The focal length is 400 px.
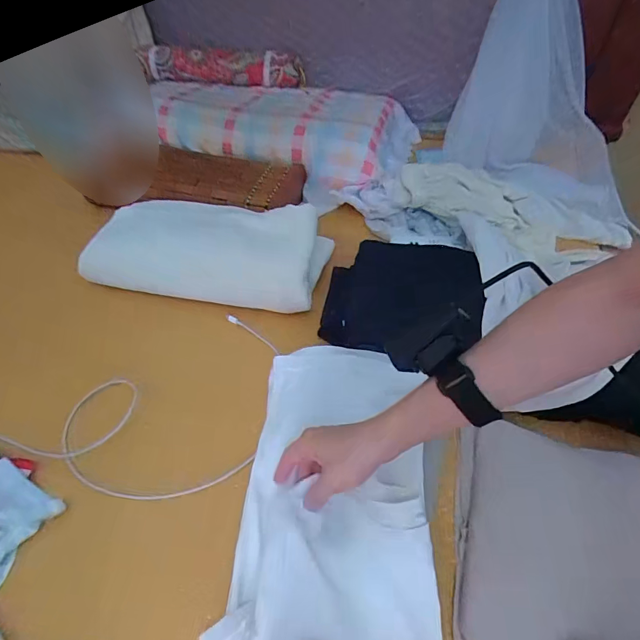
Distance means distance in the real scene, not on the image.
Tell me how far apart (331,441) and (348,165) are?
559 millimetres

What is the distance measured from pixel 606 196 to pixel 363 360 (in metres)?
0.63

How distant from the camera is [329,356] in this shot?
1.654ft

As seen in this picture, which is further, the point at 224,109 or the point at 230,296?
the point at 224,109

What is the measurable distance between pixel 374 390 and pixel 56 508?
1.202ft

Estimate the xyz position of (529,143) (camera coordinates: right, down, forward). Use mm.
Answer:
(429, -361, 820)

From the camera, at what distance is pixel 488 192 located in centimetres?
74.0

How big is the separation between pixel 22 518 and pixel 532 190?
0.93m

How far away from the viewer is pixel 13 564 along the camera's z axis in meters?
0.40

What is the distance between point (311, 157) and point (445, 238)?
11.43 inches

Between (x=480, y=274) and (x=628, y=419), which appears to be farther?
(x=480, y=274)

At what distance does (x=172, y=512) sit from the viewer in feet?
1.42

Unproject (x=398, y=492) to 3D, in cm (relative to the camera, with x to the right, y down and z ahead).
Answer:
(7.4, 16.3, 37.7)

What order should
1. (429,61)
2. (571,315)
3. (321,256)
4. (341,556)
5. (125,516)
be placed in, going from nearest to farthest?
(571,315)
(341,556)
(125,516)
(321,256)
(429,61)

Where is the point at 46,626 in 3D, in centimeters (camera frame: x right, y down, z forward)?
(-25.2, 28.2, 36.9)

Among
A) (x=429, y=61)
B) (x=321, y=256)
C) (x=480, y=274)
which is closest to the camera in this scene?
(x=480, y=274)

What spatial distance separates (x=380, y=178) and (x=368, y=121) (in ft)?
0.40

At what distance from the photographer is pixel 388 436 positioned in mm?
334

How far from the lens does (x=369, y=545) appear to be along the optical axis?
0.37 m

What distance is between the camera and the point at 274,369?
507 mm

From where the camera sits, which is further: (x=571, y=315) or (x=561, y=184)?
(x=561, y=184)

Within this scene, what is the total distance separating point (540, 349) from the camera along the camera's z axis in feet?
0.95

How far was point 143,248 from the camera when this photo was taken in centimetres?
58.7
